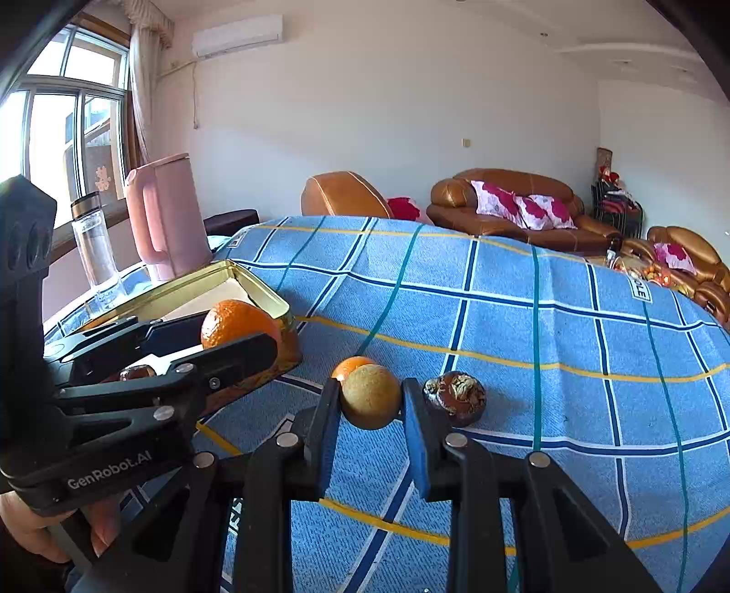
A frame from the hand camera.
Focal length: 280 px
- Estimate, in the real 3D scene, the distance from the pink jug near [164, 219] to the tabletop near [570, 329].
- ~58.1 centimeters
- Which one is closer to the lens, the spot at [391, 408] or the tabletop near [570, 329], in this image?
- The spot at [391, 408]
- Compare the spot at [302, 494] with the small yellow-brown round fruit near [371, 396]: which one is closer to the camera?
- The spot at [302, 494]
- What's the camera's distance to the pink jug near [164, 219]?
- ~35.5 centimeters
- Which is closer: the spot at [364, 443], the spot at [161, 152]?
- The spot at [364, 443]
- Please report the distance between the lens and the spot at [530, 415].
- ~17.1 centimeters
- Estimate the real-world distance between the dark brown wrinkled fruit near [456, 397] and the small yellow-brown round fruit near [371, 396].
- ~8.8 centimeters
- the depth at the dark brown wrinkled fruit near [456, 397]?
- ~16.9 centimeters
